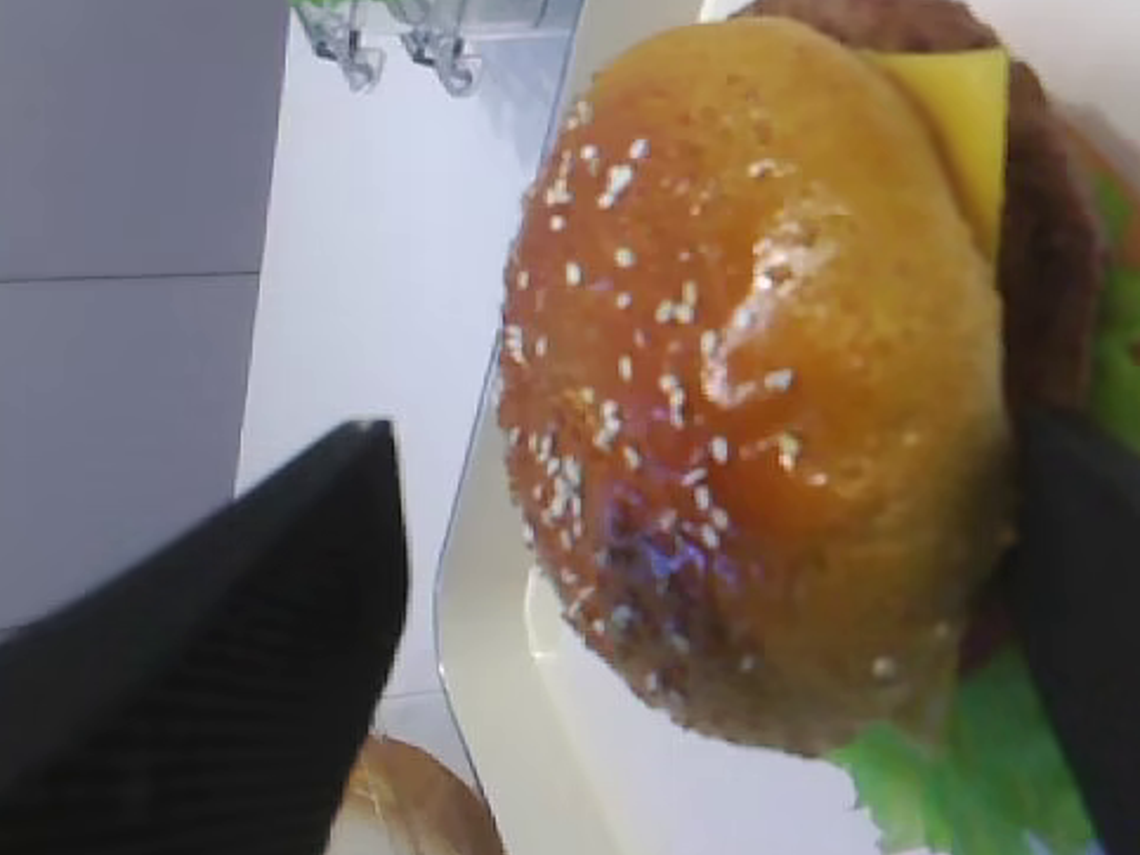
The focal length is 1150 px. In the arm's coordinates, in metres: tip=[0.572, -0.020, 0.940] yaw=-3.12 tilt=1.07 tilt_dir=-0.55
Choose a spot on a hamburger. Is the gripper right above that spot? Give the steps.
Hamburger: pixel (761, 376)
Going straight down, the gripper lands at: (701, 541)
Offset right in the image ≈ 0.012 m
Offset up in the image ≈ 0.017 m
Image right, in the arm's axes = (cos(yaw), sin(yaw)) = (cos(-3.12), sin(-3.12)) = (-1.000, -0.022)
Image up, in the arm's axes = (-sin(yaw), cos(yaw)) = (0.022, -1.000)
Move = offset right × image right + offset up × image up = 0.012 × (-1.000, -0.022) + 0.017 × (0.022, -1.000) = (-0.012, -0.017) m
New position = tip + move = (0.572, -0.020) + (-0.012, -0.017) = (0.560, -0.037) m
Length of the move = √((-0.012)² + (-0.017)²) = 0.021 m
Lined up (within 0.02 m)? 0.021 ≥ 0.02, so no
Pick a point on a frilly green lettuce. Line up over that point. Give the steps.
Frilly green lettuce: pixel (985, 780)
Going straight down, the gripper lands at: (701, 541)
Offset right in the image ≈ -0.019 m (measured in the arm's xy plane; from this camera angle, the point appears right of the landing spot)
Offset up in the image ≈ -0.039 m
Image right, in the arm's axes = (cos(yaw), sin(yaw)) = (cos(-3.12), sin(-3.12)) = (-1.000, -0.022)
Image up, in the arm's axes = (-sin(yaw), cos(yaw)) = (0.022, -1.000)
Move = offset right × image right + offset up × image up = -0.019 × (-1.000, -0.022) + (-0.039) × (0.022, -1.000) = (0.018, 0.039) m
New position = tip + move = (0.572, -0.020) + (0.018, 0.039) = (0.590, 0.019) m
Length of the move = √(0.018² + 0.039²) = 0.043 m
Already lined up (within 0.02 m)? 0.043 ≥ 0.02, so no
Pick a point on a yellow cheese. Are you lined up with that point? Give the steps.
Yellow cheese: pixel (966, 126)
Going straight down, the gripper lands at: (701, 541)
Offset right in the image ≈ 0.017 m
Offset up in the image ≈ 0.044 m
Image right, in the arm's axes = (cos(yaw), sin(yaw)) = (cos(-3.12), sin(-3.12)) = (-1.000, -0.022)
Image up, in the arm's axes = (-sin(yaw), cos(yaw)) = (0.022, -1.000)
Move = offset right × image right + offset up × image up = 0.017 × (-1.000, -0.022) + 0.044 × (0.022, -1.000) = (-0.016, -0.044) m
New position = tip + move = (0.572, -0.020) + (-0.016, -0.044) = (0.556, -0.064) m
Length of the move = √((-0.016)² + (-0.044)²) = 0.047 m
Lined up (within 0.02 m)? 0.047 ≥ 0.02, so no
